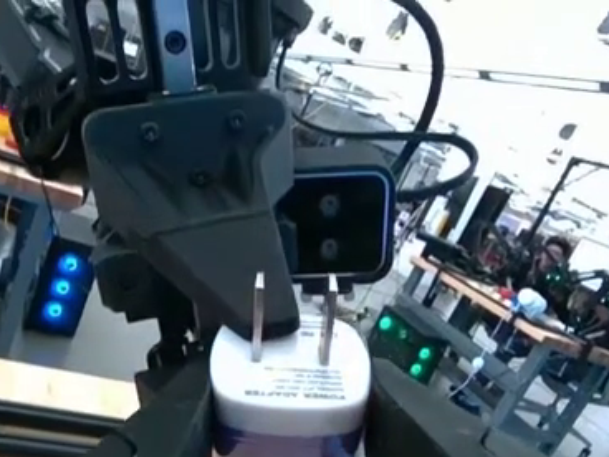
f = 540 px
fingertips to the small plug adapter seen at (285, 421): 2 cm
